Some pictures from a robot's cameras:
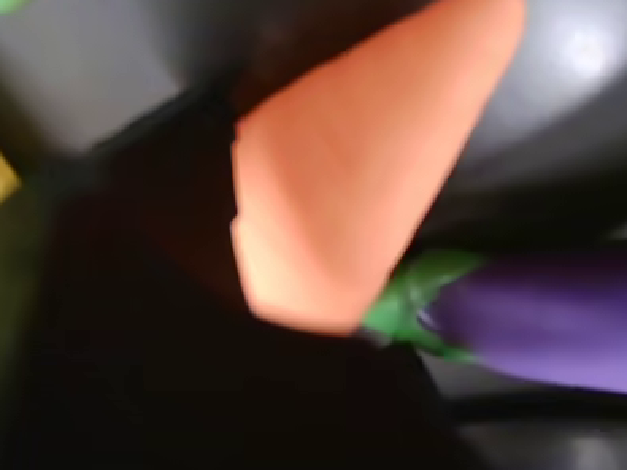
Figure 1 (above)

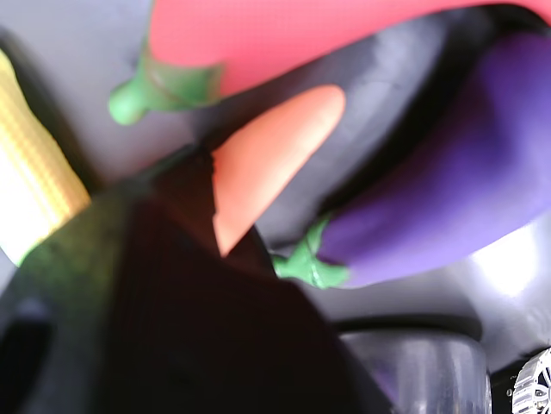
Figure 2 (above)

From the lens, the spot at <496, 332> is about 23.1cm away.
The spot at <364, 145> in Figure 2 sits 12.2cm from the camera.
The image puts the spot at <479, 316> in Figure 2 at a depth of 20.9cm.
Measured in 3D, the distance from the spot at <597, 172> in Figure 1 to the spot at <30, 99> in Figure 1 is 11.7cm.
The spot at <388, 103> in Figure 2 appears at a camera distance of 10.7cm.
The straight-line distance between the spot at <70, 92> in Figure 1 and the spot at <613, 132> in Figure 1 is 10.7cm.
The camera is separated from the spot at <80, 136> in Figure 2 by 12.3cm.
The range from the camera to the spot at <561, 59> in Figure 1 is 11.3cm.
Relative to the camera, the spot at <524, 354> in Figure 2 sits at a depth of 27.8cm.
